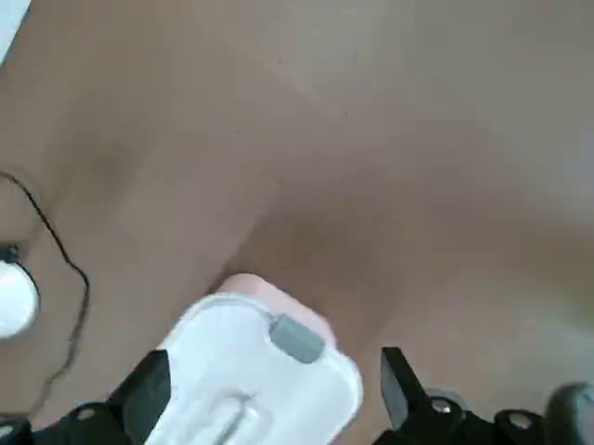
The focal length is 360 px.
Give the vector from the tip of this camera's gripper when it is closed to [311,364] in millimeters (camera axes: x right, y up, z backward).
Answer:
(23, -105, -252)

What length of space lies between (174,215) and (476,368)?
0.543 meters

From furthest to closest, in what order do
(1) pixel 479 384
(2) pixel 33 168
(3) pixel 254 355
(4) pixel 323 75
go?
(1) pixel 479 384 → (2) pixel 33 168 → (4) pixel 323 75 → (3) pixel 254 355

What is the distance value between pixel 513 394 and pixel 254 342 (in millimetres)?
480

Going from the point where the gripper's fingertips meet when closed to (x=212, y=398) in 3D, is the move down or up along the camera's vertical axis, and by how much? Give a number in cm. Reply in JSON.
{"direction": "down", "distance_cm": 15.0}

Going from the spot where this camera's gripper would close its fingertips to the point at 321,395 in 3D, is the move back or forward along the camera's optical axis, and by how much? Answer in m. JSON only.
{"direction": "forward", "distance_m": 0.262}

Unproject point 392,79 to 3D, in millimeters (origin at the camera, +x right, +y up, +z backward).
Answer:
(126, 194, -479)

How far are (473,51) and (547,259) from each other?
323 mm

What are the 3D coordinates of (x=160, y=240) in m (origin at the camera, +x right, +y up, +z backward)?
(-0.209, -0.025, -0.543)

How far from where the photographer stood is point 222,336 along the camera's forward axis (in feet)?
1.312

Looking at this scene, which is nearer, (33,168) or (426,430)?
(426,430)

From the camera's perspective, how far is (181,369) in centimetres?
41.0

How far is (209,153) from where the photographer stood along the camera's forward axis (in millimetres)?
509

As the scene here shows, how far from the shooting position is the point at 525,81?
0.476 metres

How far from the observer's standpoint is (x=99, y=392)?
2.017 feet

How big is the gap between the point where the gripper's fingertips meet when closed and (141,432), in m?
0.060

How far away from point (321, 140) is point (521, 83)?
27.6cm

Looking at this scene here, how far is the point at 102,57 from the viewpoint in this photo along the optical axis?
1.576 feet

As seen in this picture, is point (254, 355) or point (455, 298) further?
point (455, 298)

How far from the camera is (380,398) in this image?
23.78 inches

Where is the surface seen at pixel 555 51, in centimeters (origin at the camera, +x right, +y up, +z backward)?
(33.5, 22.6, -46.5)

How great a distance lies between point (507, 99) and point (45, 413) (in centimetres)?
89.6

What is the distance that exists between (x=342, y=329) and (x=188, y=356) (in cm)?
25.7

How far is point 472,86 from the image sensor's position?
0.479 meters

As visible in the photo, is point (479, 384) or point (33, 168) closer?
point (33, 168)

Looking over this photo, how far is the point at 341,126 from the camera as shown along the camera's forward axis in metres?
0.496

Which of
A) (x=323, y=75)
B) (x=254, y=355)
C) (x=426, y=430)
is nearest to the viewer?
(x=426, y=430)
